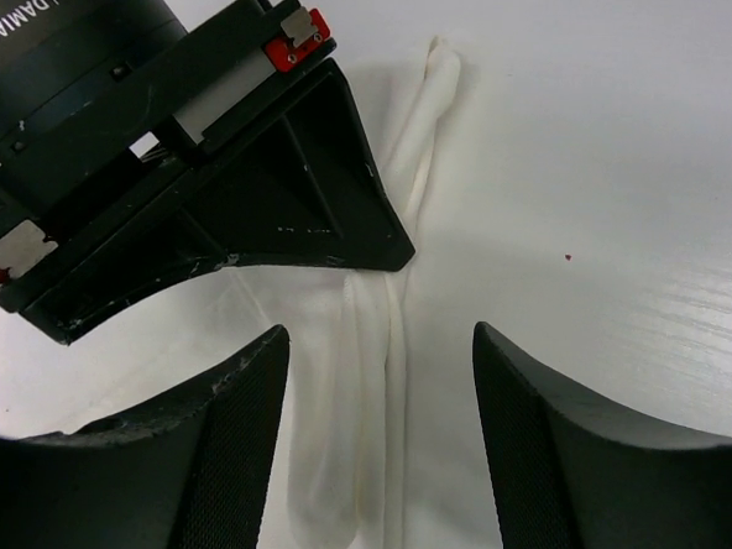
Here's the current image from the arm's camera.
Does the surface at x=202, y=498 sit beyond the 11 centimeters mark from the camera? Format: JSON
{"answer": false}
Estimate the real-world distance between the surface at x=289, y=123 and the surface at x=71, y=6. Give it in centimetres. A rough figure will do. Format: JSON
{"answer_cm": 5}
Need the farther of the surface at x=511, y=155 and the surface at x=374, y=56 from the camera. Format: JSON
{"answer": "surface at x=374, y=56"}
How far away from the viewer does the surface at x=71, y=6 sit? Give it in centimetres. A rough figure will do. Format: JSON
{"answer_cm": 10}
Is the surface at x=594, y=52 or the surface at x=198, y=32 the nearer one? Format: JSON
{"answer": "surface at x=198, y=32"}
